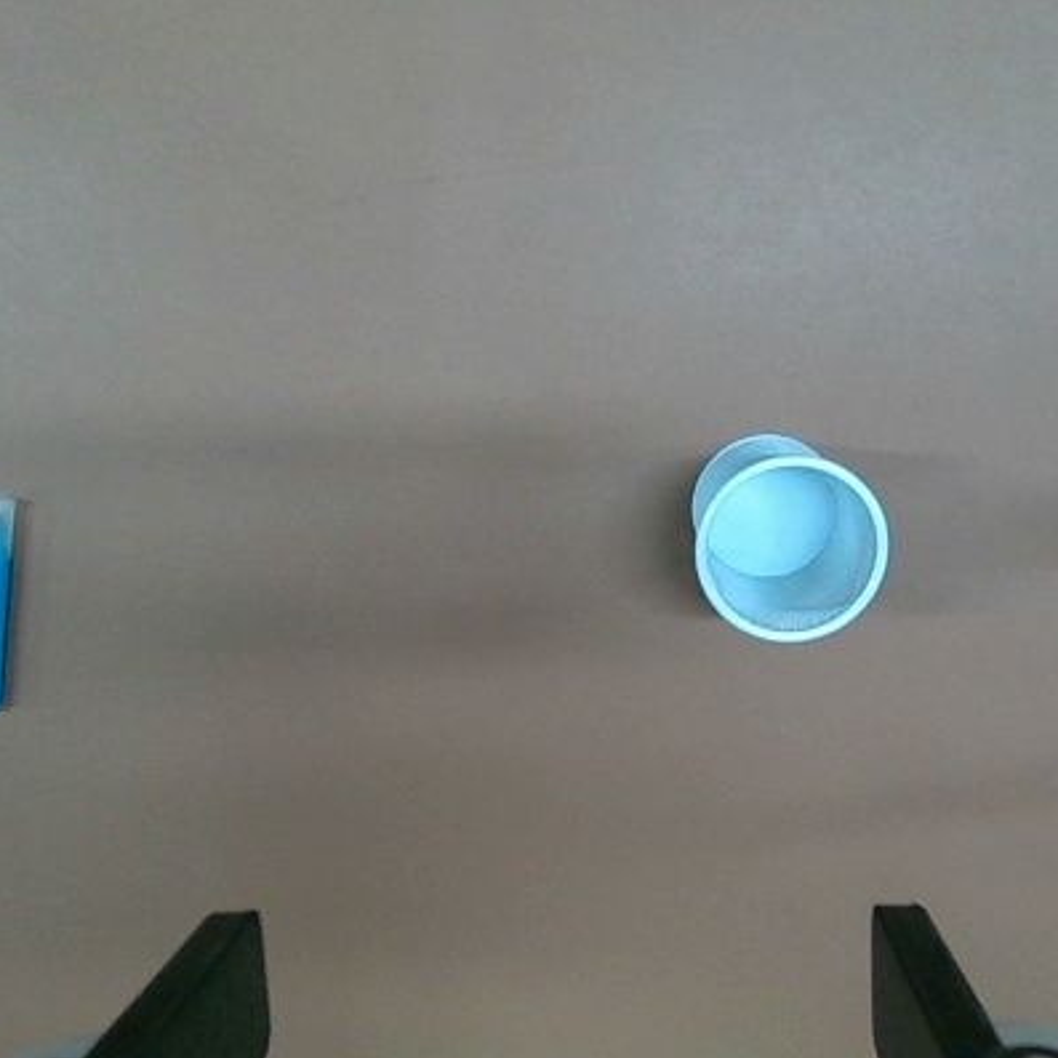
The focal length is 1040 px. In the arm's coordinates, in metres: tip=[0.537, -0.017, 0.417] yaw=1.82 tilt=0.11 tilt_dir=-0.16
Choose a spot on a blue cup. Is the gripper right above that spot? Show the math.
Blue cup: at (795, 547)
Spot straight below the gripper: (644, 491)
Gap right in the image: about 0.085 m
Gap up in the image: about -0.033 m
Image right, in the arm's axes = (cos(yaw), sin(yaw)) = (cos(1.82), sin(1.82)) = (-0.247, 0.969)
Image up, in the arm's axes = (-sin(yaw), cos(yaw)) = (-0.969, -0.247)
Move = gap right * image right + gap up * image up = 0.085 * (-0.247, 0.969) + (-0.033) * (-0.969, -0.247) = (0.011, 0.091) m
Goal = tip + move = (0.537, -0.017) + (0.011, 0.091) = (0.548, 0.074) m
Length of the move = sqrt(0.011^2 + 0.091^2) = 0.092 m
Lined up (within 0.02 m)? 0.092 >= 0.02, so no
